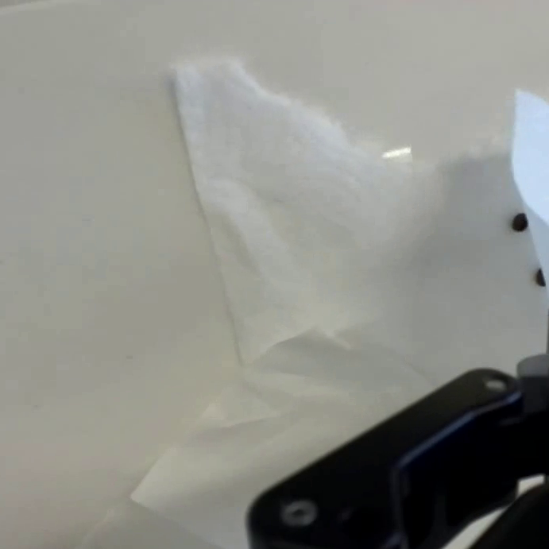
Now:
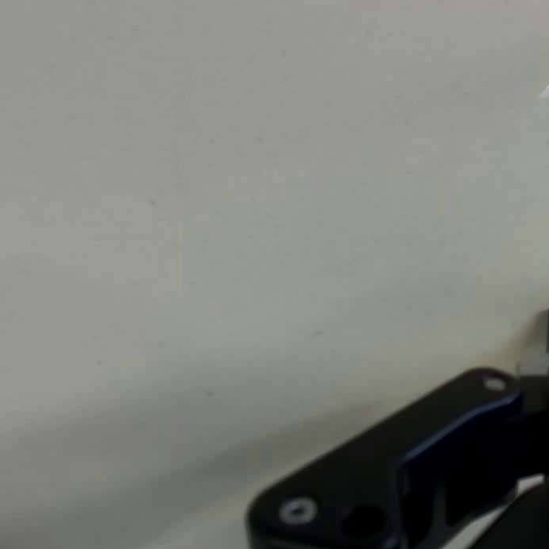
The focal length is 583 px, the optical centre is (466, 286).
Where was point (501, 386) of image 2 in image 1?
on the gripper
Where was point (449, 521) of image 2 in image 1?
on the gripper
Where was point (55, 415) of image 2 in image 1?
out of view
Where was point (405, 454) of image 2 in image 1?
on the gripper
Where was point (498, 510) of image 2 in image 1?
on the gripper
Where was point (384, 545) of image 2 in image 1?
on the gripper
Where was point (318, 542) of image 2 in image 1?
on the gripper
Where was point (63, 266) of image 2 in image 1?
out of view
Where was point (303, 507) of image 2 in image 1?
on the gripper
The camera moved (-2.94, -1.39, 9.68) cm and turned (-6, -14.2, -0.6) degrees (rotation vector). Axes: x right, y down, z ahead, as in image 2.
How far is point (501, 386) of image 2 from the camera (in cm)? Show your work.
In image 1: it moves with the camera, so can't triangulate
Estimated depth ≈ 11.9 cm
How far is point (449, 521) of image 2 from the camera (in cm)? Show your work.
In image 1: it moves with the camera, so can't triangulate
Estimated depth ≈ 11.2 cm
